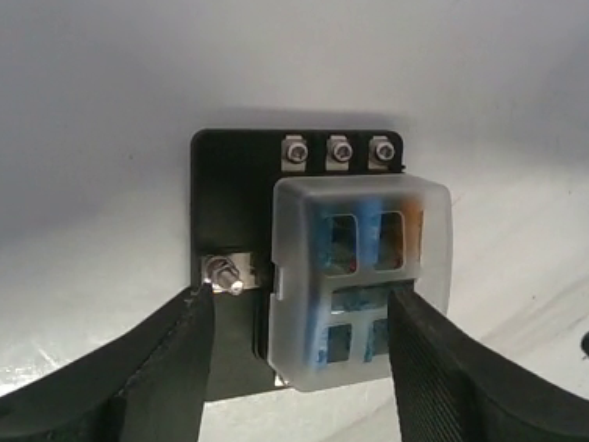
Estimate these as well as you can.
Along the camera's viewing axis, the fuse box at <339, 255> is 174 mm out.
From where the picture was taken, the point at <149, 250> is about 184 mm away.
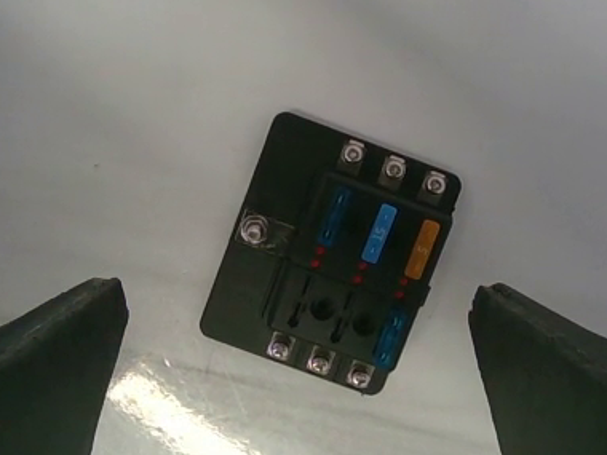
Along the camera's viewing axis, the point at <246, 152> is 228 mm out.
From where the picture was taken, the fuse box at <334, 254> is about 211 mm away.
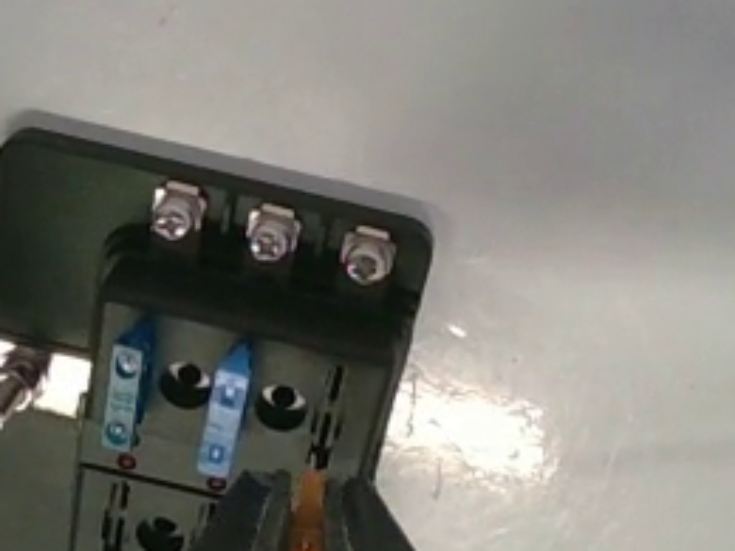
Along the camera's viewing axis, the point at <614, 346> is 187 mm out.
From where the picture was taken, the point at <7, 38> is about 174 mm away.
